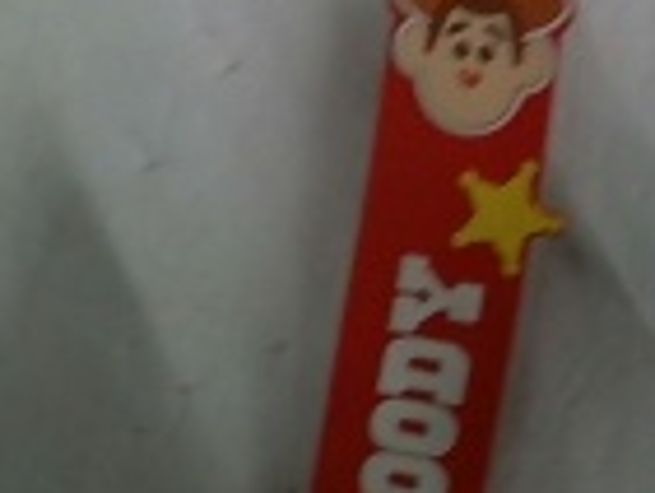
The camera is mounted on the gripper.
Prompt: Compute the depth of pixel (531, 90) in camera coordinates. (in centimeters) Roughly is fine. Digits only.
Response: 10

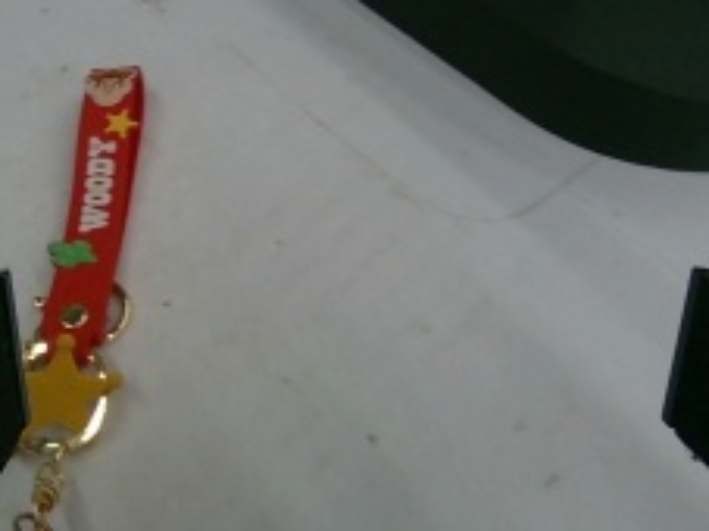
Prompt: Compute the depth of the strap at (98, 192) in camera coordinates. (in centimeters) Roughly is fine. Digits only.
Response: 20

